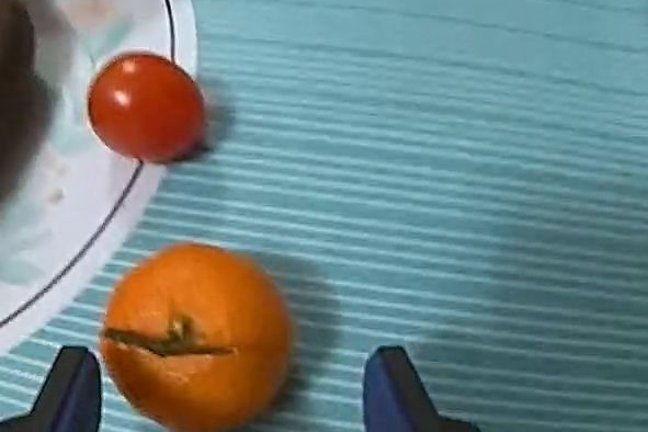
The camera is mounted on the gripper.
Set the gripper width for the red tomato located at x=146, y=103: how wide is it, in inches? Reply in plain English.

Side to side, the width of the red tomato located at x=146, y=103 is about 1.2 inches.

How much distance separates the camera from the red tomato located at x=146, y=103, in inches? Reply in plain English.

The distance from the camera to the red tomato located at x=146, y=103 is 6.4 inches.

